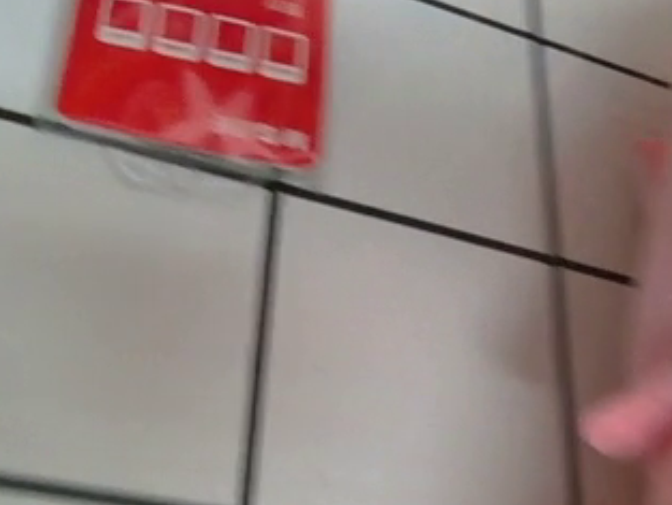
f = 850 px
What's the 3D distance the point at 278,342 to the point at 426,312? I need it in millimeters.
Around 50 mm
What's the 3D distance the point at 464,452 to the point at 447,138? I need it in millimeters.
Around 110 mm
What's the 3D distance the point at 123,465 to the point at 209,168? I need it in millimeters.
Around 91 mm
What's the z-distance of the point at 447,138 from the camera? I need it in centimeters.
Around 29.5 cm
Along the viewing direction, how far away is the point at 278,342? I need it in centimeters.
Around 23.4 cm
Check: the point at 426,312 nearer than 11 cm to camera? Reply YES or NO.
NO
